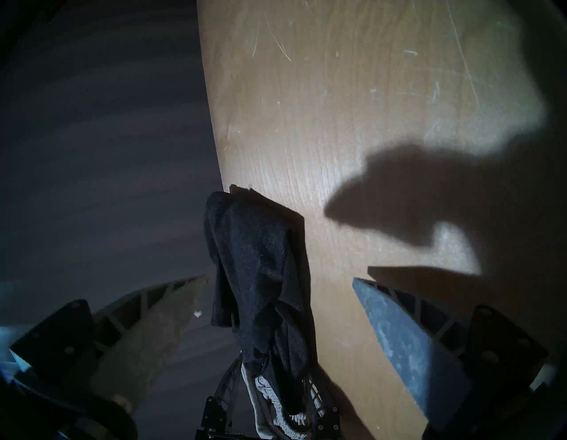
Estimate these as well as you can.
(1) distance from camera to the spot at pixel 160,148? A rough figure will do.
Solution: About 81 centimetres
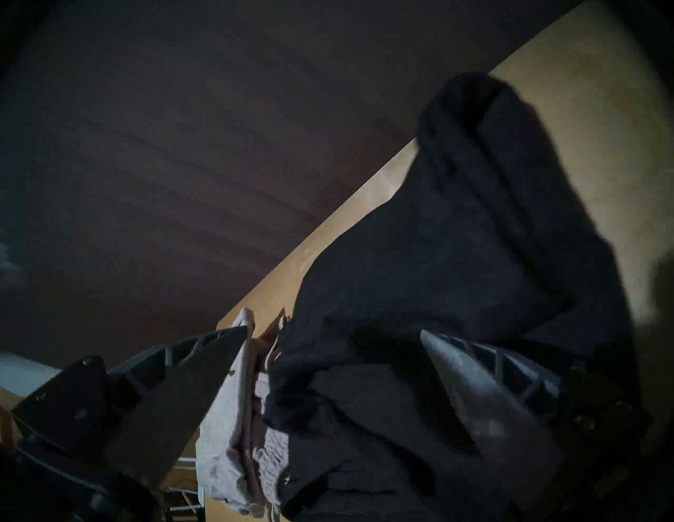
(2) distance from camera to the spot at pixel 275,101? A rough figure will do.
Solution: About 29 centimetres
